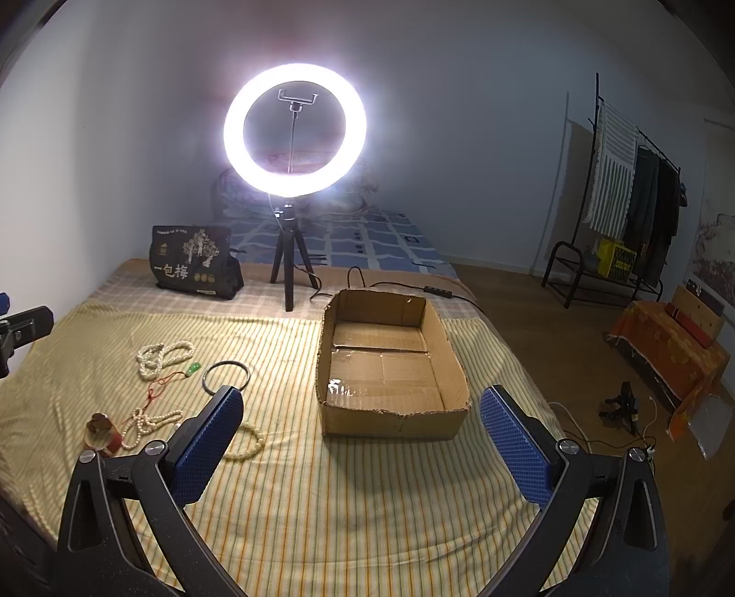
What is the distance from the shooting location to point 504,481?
249 mm

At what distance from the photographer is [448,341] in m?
0.387

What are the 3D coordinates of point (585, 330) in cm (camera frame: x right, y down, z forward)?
(133.1, 14.9, 129.6)

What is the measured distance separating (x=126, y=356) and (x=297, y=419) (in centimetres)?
31.9

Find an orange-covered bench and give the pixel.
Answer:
[666,354]

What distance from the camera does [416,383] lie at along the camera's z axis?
1.275 feet

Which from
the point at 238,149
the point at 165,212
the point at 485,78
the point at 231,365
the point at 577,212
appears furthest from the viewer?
the point at 577,212

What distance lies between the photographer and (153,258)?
20.73 inches

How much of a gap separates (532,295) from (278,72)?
1.833 meters

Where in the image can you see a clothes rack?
(634,193)

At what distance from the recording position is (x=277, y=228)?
42.92 inches

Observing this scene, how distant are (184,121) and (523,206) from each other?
2.113m

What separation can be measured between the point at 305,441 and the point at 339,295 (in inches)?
10.39

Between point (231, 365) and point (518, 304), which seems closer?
point (231, 365)

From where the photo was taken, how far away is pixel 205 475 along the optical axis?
0.068 metres

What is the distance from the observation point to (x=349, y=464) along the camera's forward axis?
0.894 feet

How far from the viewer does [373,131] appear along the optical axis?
151.5 cm

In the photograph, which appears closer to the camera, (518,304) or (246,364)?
(246,364)

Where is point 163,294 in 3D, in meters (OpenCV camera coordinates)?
(-0.449, -0.026, 0.527)
